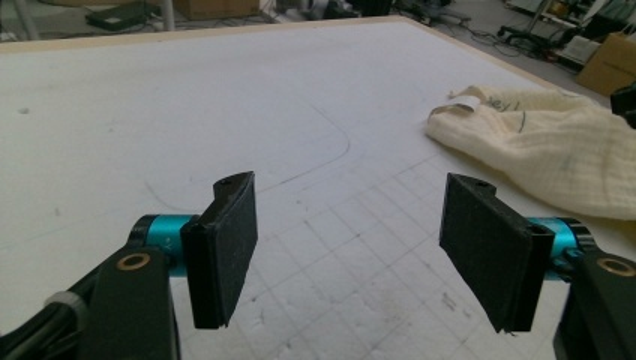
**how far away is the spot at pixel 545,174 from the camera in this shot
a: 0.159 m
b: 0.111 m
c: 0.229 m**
c

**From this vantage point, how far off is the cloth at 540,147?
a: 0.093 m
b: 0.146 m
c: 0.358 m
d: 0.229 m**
d

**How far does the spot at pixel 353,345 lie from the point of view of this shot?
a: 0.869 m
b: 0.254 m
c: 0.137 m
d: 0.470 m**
c

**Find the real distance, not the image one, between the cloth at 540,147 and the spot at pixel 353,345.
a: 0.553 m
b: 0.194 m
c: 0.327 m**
b

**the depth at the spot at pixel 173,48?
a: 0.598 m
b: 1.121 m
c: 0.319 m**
c

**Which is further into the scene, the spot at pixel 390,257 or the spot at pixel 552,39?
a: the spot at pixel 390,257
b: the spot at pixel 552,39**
b

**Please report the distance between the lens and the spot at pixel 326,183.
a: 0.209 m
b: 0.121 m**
a

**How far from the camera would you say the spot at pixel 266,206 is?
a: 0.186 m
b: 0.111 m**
a

